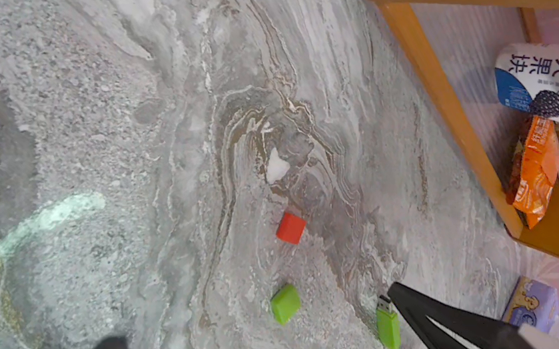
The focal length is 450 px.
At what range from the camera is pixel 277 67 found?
10.24 inches

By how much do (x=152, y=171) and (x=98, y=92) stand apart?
0.148 feet

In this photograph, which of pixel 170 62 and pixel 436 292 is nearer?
pixel 170 62

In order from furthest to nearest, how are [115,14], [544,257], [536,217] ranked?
[544,257]
[536,217]
[115,14]

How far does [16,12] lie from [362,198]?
0.863 ft

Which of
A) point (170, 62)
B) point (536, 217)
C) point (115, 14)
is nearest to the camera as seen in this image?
point (115, 14)

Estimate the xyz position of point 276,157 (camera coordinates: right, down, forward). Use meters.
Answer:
(-0.001, -0.011, 0.280)

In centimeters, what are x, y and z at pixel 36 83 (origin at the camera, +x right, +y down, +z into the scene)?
(-9.4, -3.4, 17.8)

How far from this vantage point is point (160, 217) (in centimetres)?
23.4

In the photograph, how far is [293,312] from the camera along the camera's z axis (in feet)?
1.037

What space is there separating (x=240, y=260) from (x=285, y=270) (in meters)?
0.045

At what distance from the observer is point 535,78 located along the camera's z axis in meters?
0.410

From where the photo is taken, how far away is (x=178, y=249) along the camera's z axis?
0.248 m

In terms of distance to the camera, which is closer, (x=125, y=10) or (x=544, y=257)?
(x=125, y=10)

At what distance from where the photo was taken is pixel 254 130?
0.261 metres

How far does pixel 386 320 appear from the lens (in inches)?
16.31

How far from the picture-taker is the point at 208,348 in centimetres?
28.2

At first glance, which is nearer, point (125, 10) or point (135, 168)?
point (125, 10)

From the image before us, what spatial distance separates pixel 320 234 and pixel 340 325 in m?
0.089

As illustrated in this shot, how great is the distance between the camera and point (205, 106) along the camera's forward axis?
0.768ft

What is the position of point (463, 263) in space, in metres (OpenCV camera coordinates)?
(0.224, 0.098, 0.549)

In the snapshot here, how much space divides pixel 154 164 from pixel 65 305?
0.067 metres

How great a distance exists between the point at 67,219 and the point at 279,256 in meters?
0.142
